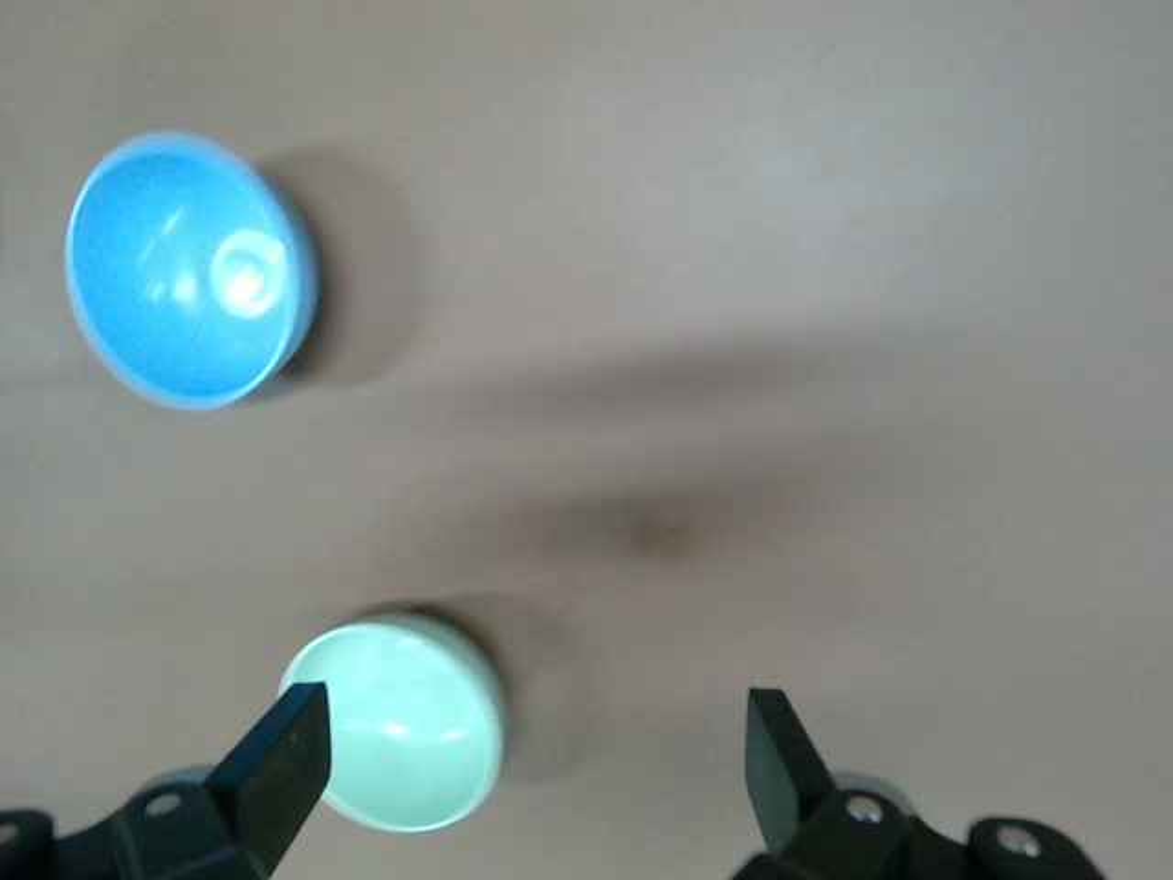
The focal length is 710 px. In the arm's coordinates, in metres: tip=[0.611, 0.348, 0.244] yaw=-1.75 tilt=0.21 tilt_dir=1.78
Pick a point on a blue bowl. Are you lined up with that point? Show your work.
Blue bowl: at (189, 255)
Where the gripper would land: (652, 466)
Error right in the image ≈ -0.259 m
Error up in the image ≈ 0.119 m
Image right, in the arm's axes = (cos(yaw), sin(yaw)) = (cos(-1.75), sin(-1.75)) = (-0.178, -0.984)
Image up, in the arm's axes = (-sin(yaw), cos(yaw)) = (0.984, -0.178)
Move = error right · image right + error up · image up = -0.259 · (-0.178, -0.984) + 0.119 · (0.984, -0.178) = (0.163, 0.234) m
Target = tip + move = (0.611, 0.348) + (0.163, 0.234) = (0.774, 0.582) m
Distance to move = √(0.163² + 0.234²) = 0.285 m
Lined up (within 0.02 m)? 0.285 ≥ 0.02, so no
